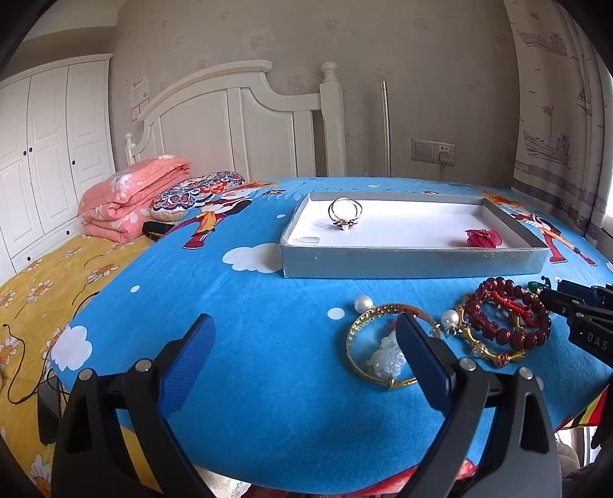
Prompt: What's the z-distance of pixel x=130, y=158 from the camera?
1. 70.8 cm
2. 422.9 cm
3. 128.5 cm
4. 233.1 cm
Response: 3.

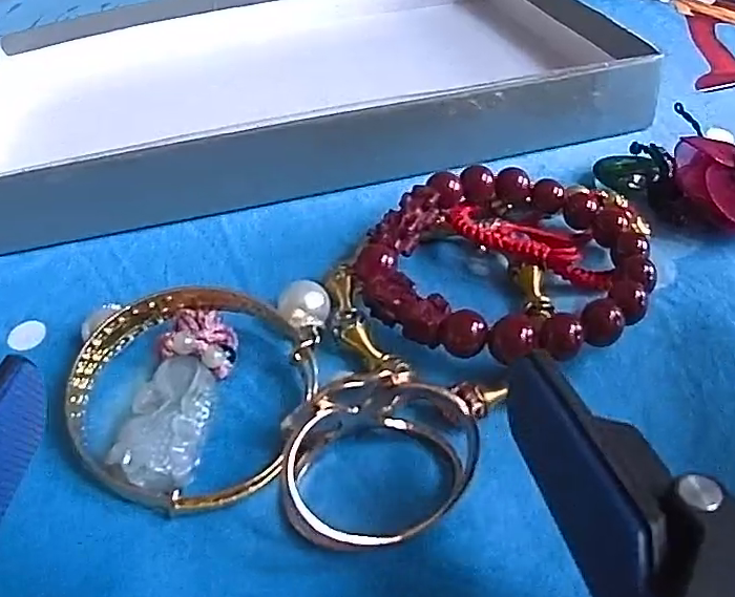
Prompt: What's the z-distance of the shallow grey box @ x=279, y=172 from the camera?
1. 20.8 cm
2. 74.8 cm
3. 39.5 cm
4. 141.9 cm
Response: 1.

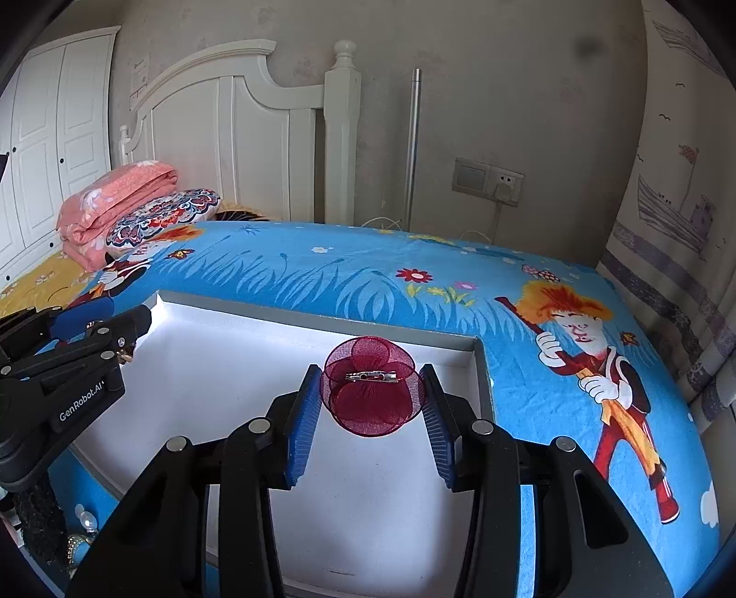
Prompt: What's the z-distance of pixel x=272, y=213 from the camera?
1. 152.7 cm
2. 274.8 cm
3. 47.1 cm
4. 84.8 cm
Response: 4.

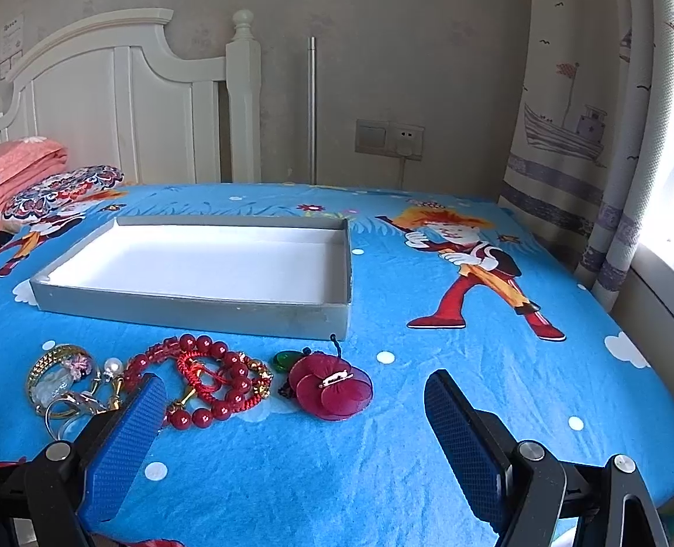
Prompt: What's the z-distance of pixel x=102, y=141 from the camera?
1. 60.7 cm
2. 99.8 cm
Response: 2.

